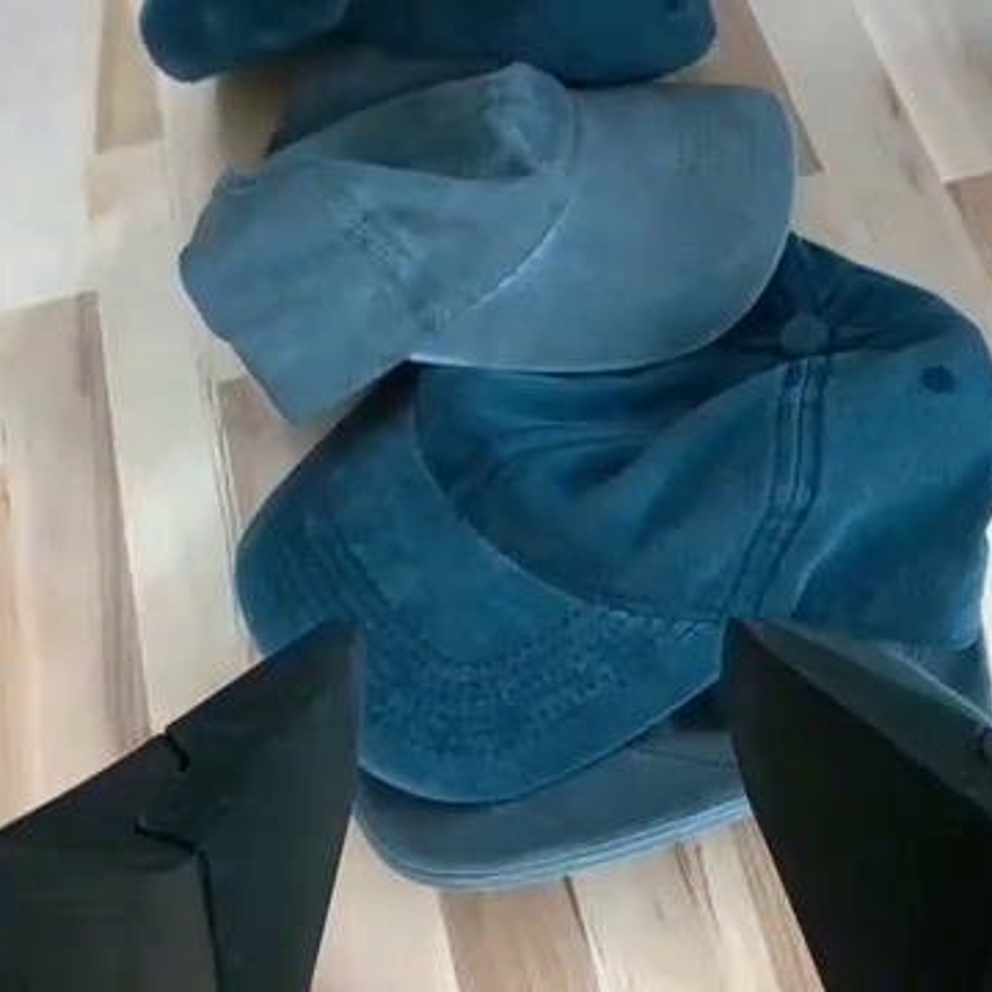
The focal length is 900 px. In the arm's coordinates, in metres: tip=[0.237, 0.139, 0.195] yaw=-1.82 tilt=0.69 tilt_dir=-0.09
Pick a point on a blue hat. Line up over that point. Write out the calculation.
Blue hat: at (604, 42)
Where the gripper would land: (578, 735)
Offset right in the image ≈ 0.016 m
Offset up in the image ≈ 0.228 m
Image right, in the arm's axes = (cos(yaw), sin(yaw)) = (cos(-1.82), sin(-1.82)) = (-0.247, -0.969)
Image up, in the arm's axes = (-sin(yaw), cos(yaw)) = (0.969, -0.247)
Move = offset right × image right + offset up × image up = 0.016 × (-0.247, -0.969) + 0.228 × (0.969, -0.247) = (0.217, -0.072) m
New position = tip + move = (0.237, 0.139) + (0.217, -0.072) = (0.454, 0.067) m
Distance to move = √(0.217² + (-0.072)²) = 0.229 m
Already lined up (within 0.02 m)? 0.229 ≥ 0.02, so no
